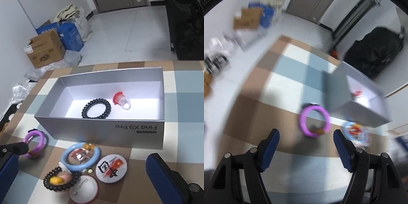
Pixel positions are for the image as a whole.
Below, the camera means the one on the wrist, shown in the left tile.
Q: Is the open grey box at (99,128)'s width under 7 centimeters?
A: No
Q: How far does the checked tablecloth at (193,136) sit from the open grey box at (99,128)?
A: Approximately 13.2 centimeters
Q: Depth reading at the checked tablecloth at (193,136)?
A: Approximately 17.2 centimeters
